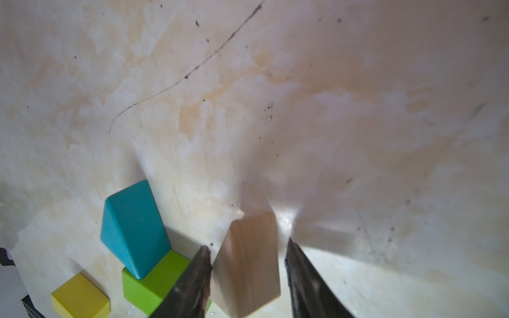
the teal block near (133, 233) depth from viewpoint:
0.124 m
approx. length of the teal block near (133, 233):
0.060 m
